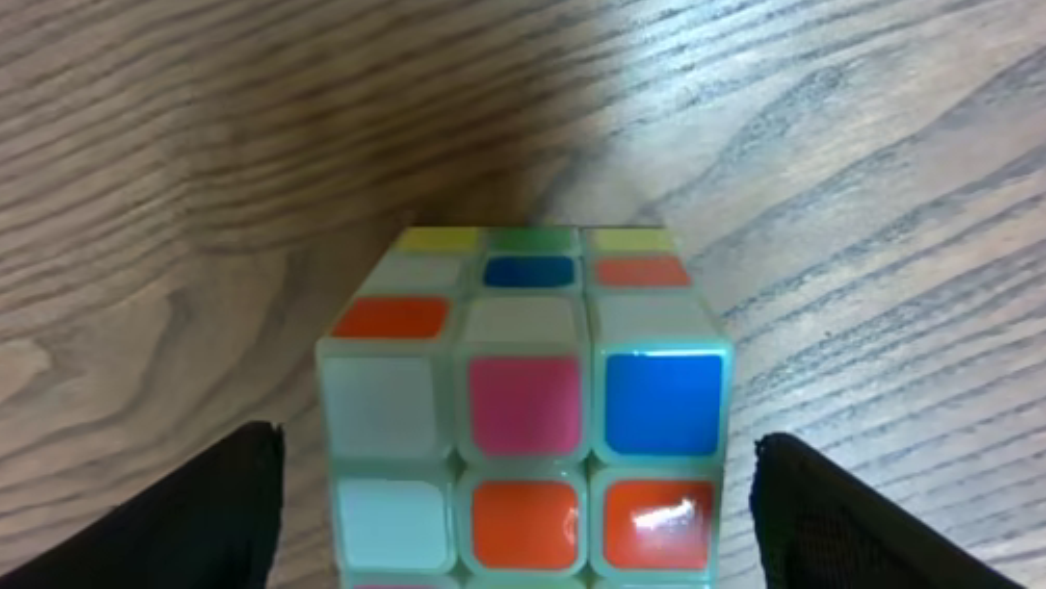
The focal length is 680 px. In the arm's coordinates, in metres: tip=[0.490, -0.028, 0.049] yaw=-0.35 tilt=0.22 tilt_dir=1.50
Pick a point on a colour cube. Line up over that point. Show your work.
Colour cube: at (527, 348)
Where the gripper would land: (515, 455)
Gap right in the image ≈ 0.002 m
Gap up in the image ≈ 0.016 m
Image right, in the arm's axes = (cos(yaw), sin(yaw)) = (cos(-0.35), sin(-0.35)) = (0.939, -0.343)
Image up, in the arm's axes = (-sin(yaw), cos(yaw)) = (0.343, 0.939)
Move = gap right · image right + gap up · image up = 0.002 · (0.939, -0.343) + 0.016 · (0.343, 0.939) = (0.007, 0.014) m
Target = tip + move = (0.490, -0.028) + (0.007, 0.014) = (0.497, -0.014) m
Length of the move = √(0.007² + 0.014²) = 0.016 m
Lined up to begin with (within 0.02 m)? 0.016 < 0.02, so yes
